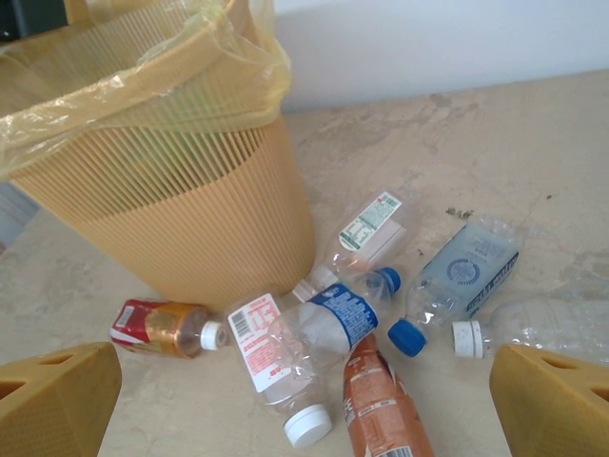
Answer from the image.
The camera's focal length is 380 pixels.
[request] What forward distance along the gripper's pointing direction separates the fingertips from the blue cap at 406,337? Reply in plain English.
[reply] Close to 18.8 centimetres.
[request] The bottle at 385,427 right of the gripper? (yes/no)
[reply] Yes
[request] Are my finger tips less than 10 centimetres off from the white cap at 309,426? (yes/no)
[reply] No
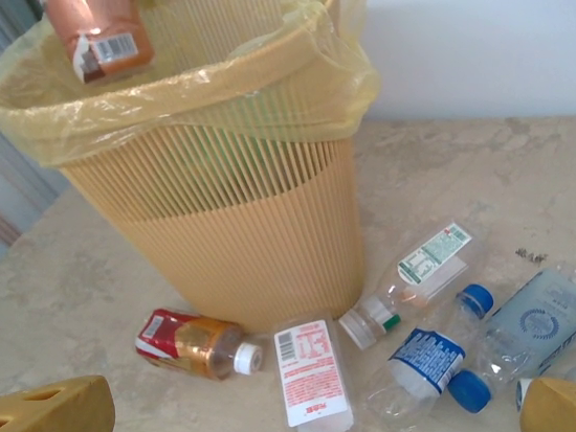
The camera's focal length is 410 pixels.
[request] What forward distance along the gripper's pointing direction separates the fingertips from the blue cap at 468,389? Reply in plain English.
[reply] Close to 17.9 centimetres.
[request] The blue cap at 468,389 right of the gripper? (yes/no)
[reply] Yes
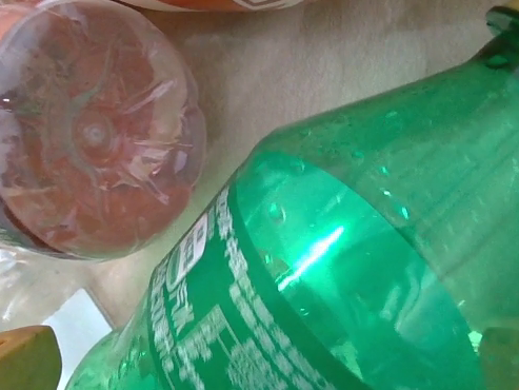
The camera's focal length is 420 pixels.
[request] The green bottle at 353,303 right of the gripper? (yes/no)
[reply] Yes
